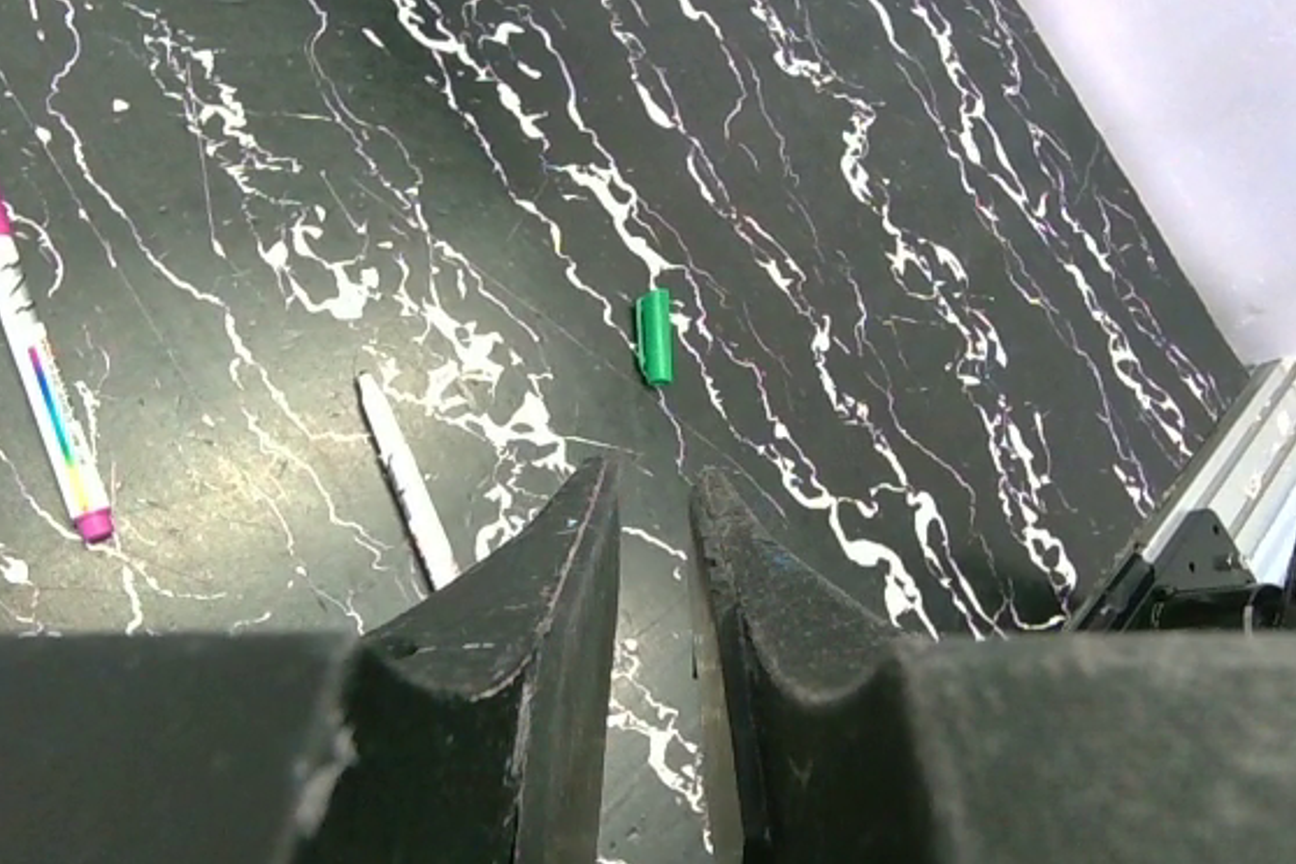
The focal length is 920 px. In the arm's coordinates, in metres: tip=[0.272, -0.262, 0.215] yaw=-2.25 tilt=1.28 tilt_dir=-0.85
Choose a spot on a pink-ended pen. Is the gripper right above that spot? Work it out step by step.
Pink-ended pen: at (91, 519)
Spot straight below the gripper: (361, 600)
Offset right in the image ~ -0.085 m
Offset up in the image ~ 0.018 m
Image right, in the arm's axes = (cos(yaw), sin(yaw)) = (cos(-2.25), sin(-2.25)) = (-0.628, -0.778)
Image up, in the arm's axes = (-sin(yaw), cos(yaw)) = (0.778, -0.628)
Move = offset right * image right + offset up * image up = -0.085 * (-0.628, -0.778) + 0.018 * (0.778, -0.628) = (0.067, 0.055) m
New position = tip + move = (0.272, -0.262) + (0.067, 0.055) = (0.339, -0.207) m
Distance to move = sqrt(0.067**2 + 0.055**2) = 0.087 m
Lined up (within 0.02 m)? 0.087 >= 0.02, so no
